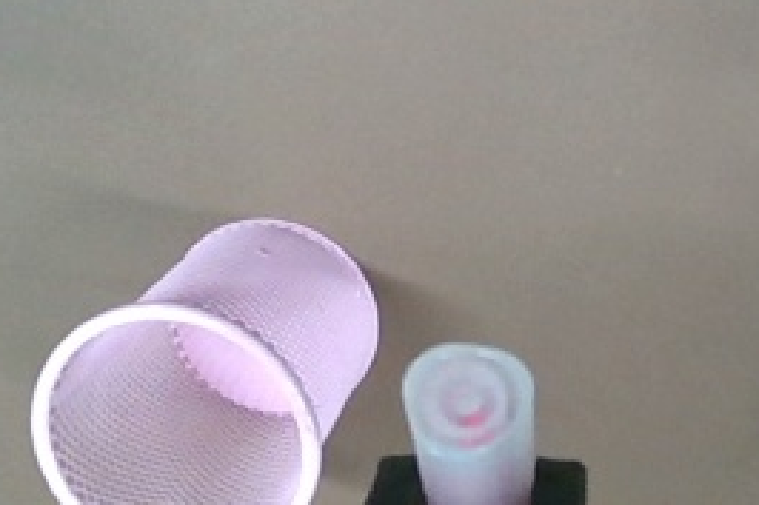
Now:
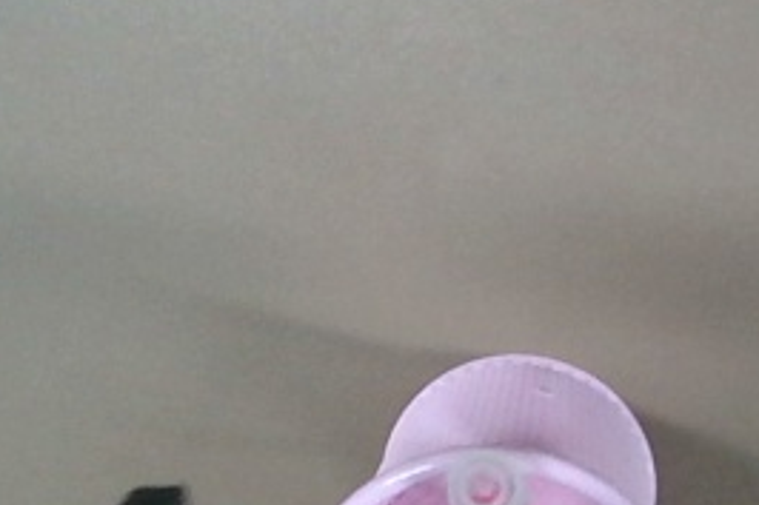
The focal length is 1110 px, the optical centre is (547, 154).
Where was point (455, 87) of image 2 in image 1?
[207, 9]
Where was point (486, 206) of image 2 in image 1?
[237, 105]
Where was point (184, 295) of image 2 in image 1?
[10, 166]
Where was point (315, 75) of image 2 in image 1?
out of view
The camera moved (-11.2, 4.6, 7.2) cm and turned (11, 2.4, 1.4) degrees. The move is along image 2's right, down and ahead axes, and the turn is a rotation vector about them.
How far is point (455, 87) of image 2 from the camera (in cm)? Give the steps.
Match in image 1: (207, 9)
Lens distortion: small
With the camera's turn undone = (207, 9) rotated by (-11, -2.4, -1.4) degrees = (157, 231)
Disparity in x = 157 - 455 = -298 px
Pixels from centre = 157 - 547 = -390 px
Depth = (focal length * move right - pixels from centre * move ahead) / disparity = (1110 * (-11.2) - (-390) * 7.2) / (-298) = (-12432 - (-2808)) / (-298) = -9624 / (-298) = 32.3 cm
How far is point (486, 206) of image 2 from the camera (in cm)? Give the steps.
Match in image 1: (237, 105)
Lens distortion: small
With the camera's turn undone = (237, 105) rotated by (-11, -2.4, -1.4) degrees = (184, 329)
Disparity in x = 184 - 486 = -302 px
Pixels from centre = 184 - 547 = -363 px
Depth = (focal length * move right - pixels from centre * move ahead) / disparity = (1110 * (-11.2) - (-363) * 7.2) / (-302) = (-12432 - (-2613.6)) / (-302) = -9818.4 / (-302) = 32.5 cm
